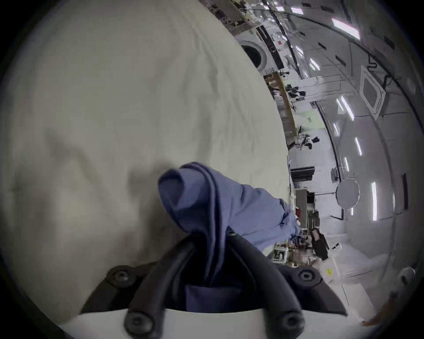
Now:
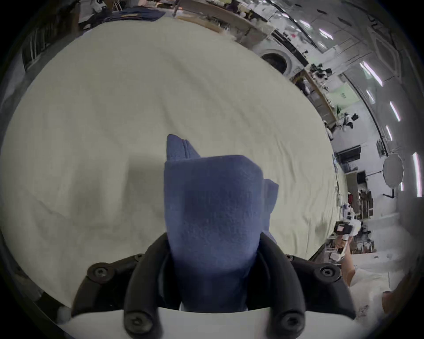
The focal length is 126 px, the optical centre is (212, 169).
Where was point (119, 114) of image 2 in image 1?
out of view
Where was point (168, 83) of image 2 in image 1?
out of view
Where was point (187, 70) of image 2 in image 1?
out of view
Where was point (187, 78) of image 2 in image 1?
out of view
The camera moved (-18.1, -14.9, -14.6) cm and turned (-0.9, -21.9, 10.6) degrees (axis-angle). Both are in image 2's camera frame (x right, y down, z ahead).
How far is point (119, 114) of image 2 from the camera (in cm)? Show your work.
Match in image 1: out of view, so can't triangulate
Depth by eye ≈ 13.7 cm
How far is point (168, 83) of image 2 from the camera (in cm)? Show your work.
Match in image 1: out of view, so can't triangulate
Depth by eye ≈ 18.8 cm
